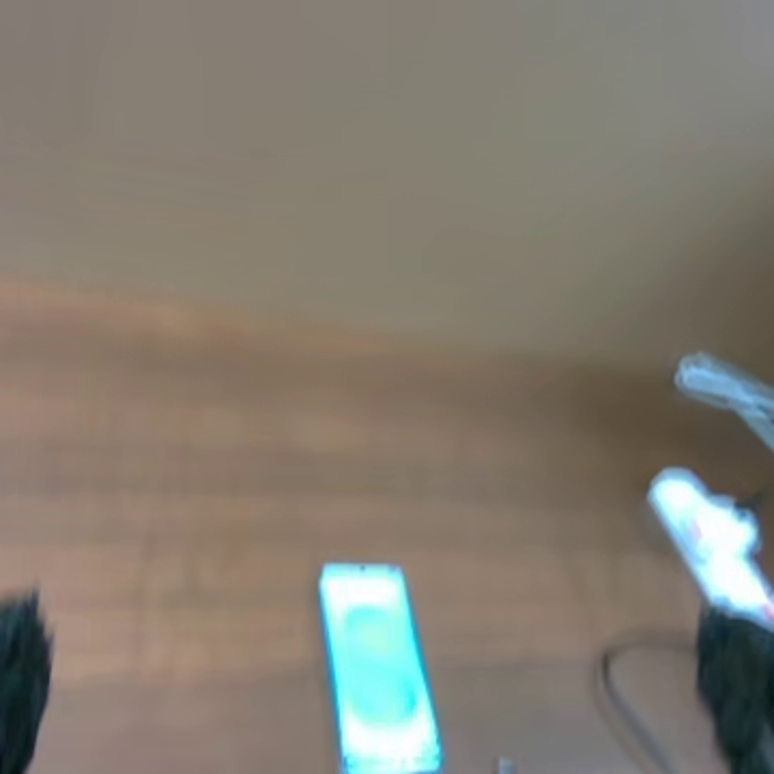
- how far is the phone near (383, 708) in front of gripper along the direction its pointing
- About 25.7 centimeters, forward only.
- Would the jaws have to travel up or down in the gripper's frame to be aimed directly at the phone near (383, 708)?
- You'd move down.
